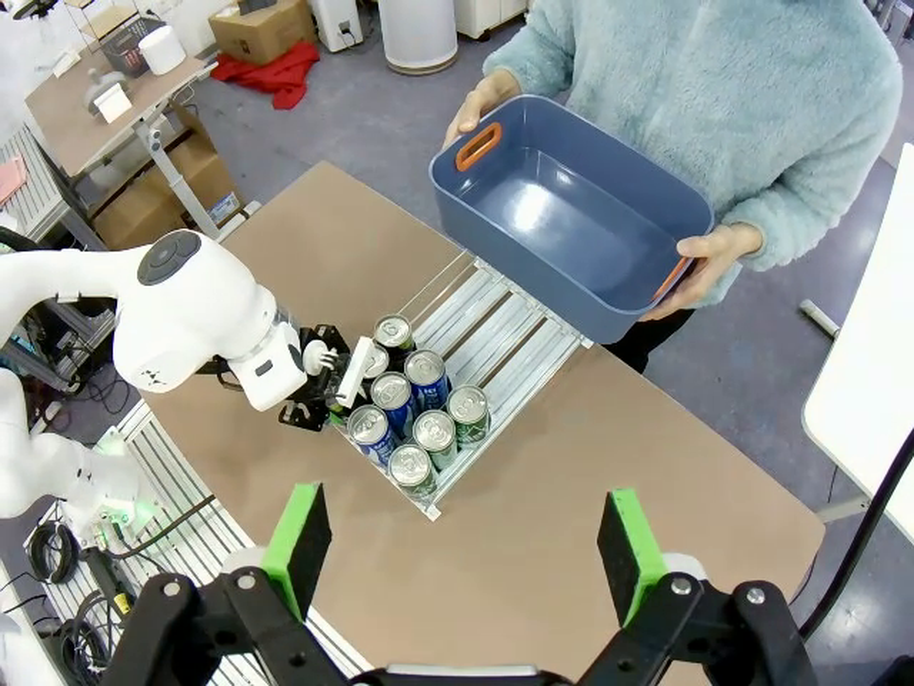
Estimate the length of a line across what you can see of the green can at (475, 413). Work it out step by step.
Physical size ~ 4.4 cm
Edge pixels: (455, 420), (489, 410)
Size in the image = sqrt((489 - 455)**2 + (420 - 410)**2) = 35 px
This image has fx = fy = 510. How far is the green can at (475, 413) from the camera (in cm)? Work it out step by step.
Distance from the camera = focal length * physical size / size in the image = 510 * 4.4 / 35 = 64.1 cm
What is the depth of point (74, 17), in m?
1.605
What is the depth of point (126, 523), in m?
0.833
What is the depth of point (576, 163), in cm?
64.3
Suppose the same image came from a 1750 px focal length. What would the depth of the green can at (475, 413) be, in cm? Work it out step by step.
Distance from the camera = focal length * physical size / size in the image = 1750 * 4.4 / 35 = 220.0 cm
